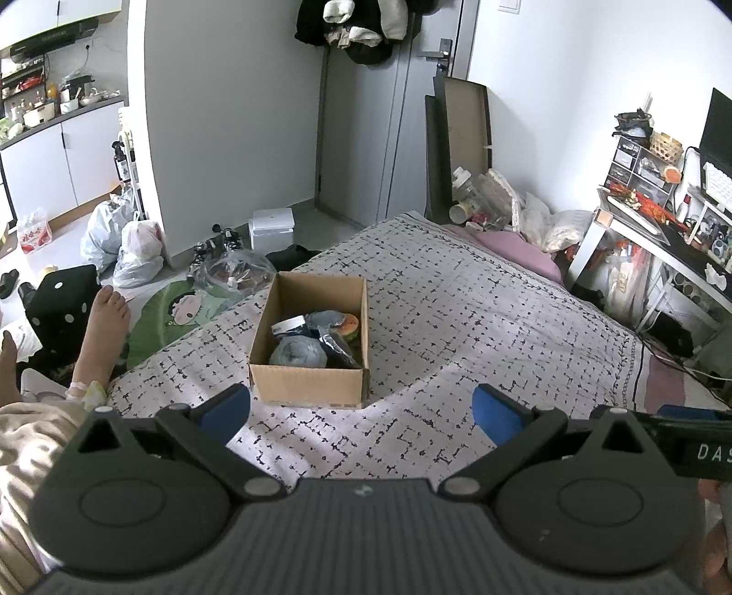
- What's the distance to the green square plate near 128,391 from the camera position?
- I don't see any green square plate in this image.
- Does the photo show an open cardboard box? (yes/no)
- yes
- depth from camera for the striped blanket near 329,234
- I don't see the striped blanket anywhere in the frame.
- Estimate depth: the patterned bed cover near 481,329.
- The depth is 24.2in.
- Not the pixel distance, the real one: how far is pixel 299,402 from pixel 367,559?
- ~17.1in
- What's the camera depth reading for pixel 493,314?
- The camera is 25.4in from pixel 493,314.
